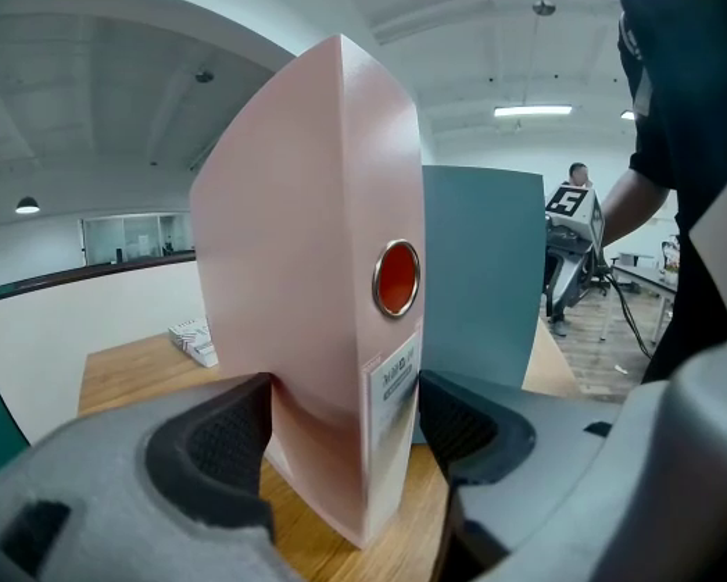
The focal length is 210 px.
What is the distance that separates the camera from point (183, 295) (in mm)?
548

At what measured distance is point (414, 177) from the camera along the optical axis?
0.221 ft

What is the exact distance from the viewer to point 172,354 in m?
0.394

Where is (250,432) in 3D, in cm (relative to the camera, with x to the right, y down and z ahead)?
(-4.1, 5.5, 6.5)

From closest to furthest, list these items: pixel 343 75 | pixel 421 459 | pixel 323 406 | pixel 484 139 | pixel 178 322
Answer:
pixel 343 75
pixel 323 406
pixel 421 459
pixel 178 322
pixel 484 139

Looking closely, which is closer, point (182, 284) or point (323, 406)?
point (323, 406)

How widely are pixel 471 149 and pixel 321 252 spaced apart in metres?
5.010

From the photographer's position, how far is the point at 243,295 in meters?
0.088

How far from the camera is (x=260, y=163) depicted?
0.194 ft

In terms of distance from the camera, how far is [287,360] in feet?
0.244

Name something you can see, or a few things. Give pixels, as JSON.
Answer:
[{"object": "blue-grey binder", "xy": [477, 281]}]

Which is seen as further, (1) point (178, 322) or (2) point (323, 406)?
(1) point (178, 322)

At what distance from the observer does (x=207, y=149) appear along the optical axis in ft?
11.107

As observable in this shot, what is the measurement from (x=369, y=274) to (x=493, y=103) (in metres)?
4.470

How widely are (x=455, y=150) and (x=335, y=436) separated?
5032 millimetres

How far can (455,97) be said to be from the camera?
254.5cm

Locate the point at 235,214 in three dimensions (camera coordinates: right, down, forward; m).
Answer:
(-0.057, -0.033, 0.079)

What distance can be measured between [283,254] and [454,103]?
436.7 cm
